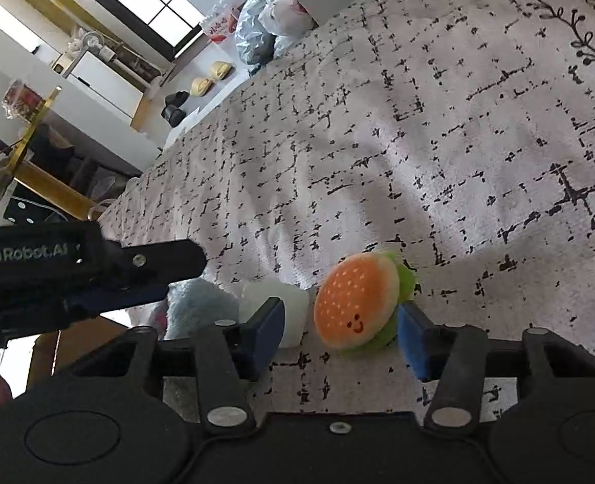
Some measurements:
camera range to the pale blue furry plush (centimeters) = 23.7
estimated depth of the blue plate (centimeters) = not in this picture
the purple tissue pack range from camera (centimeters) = no purple tissue pack in view
orange burger plush pixel = column 358, row 306
